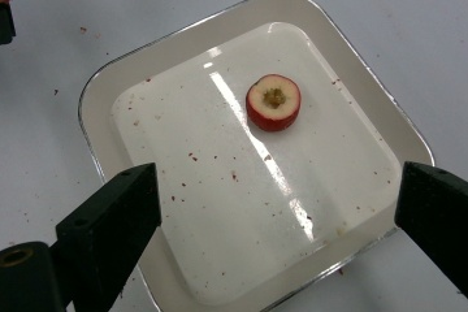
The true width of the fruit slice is 2.7 cm.
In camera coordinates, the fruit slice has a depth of 15.1 cm.
